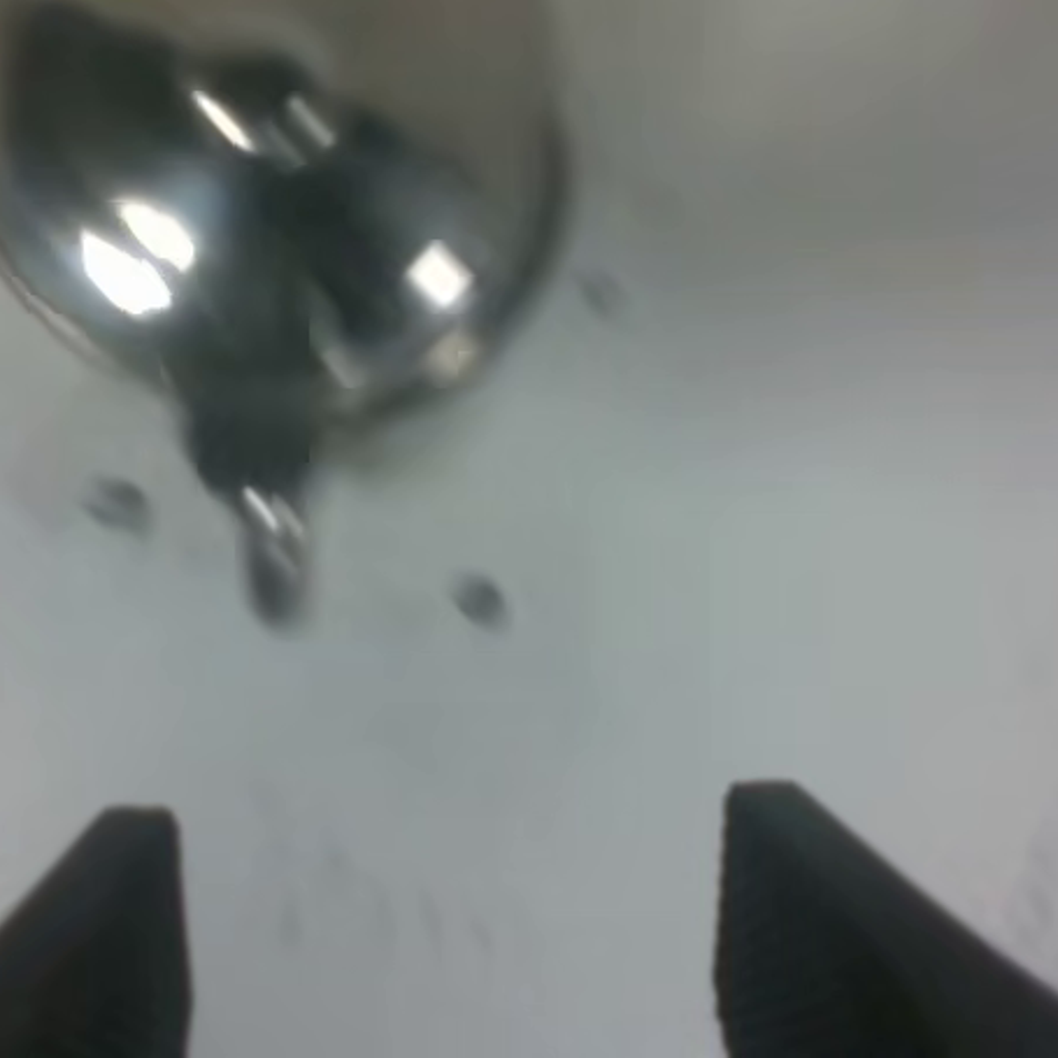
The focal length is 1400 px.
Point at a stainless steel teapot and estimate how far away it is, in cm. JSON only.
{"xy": [261, 168], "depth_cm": 26.4}
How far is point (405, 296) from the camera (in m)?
0.267
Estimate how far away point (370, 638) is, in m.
0.272
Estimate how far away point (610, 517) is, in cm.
27.2
